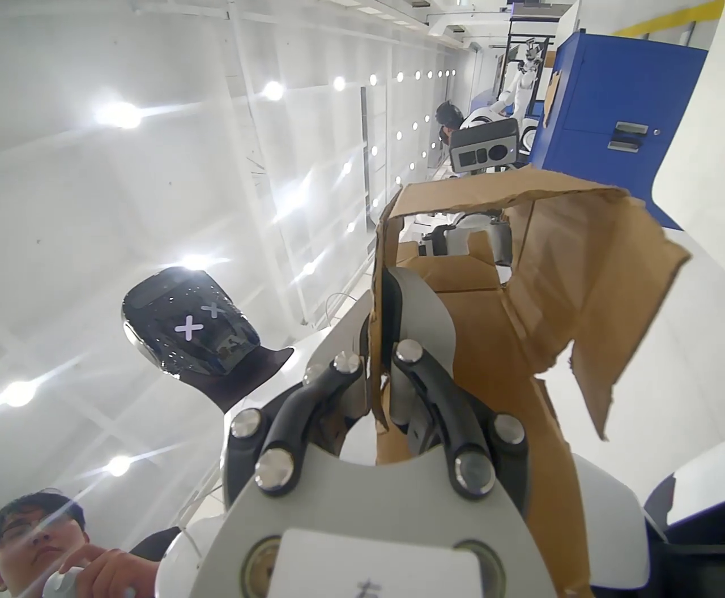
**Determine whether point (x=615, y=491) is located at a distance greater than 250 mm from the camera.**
yes

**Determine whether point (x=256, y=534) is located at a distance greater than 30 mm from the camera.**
yes

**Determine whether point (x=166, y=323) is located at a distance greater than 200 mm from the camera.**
yes

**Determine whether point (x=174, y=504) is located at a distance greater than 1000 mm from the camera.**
yes

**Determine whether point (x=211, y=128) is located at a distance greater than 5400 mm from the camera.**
no

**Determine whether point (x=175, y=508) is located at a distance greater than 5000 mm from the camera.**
no

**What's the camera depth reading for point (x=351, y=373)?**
84 mm

